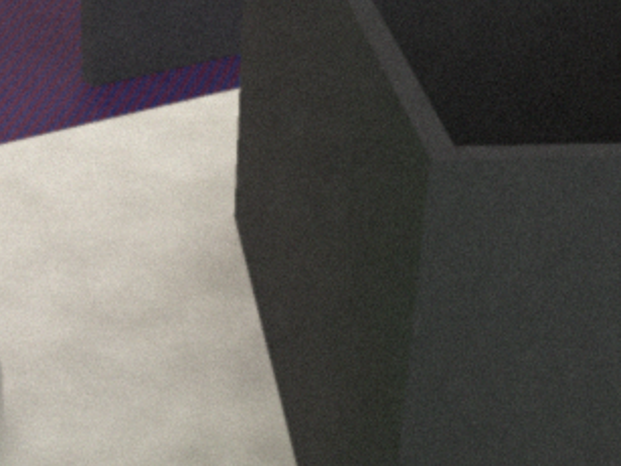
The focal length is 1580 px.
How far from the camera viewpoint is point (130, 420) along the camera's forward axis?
0.705 m

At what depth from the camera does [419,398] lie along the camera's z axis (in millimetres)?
476

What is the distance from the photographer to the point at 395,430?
489 millimetres

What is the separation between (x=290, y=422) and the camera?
2.291 ft

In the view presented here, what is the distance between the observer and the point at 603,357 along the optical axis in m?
0.479
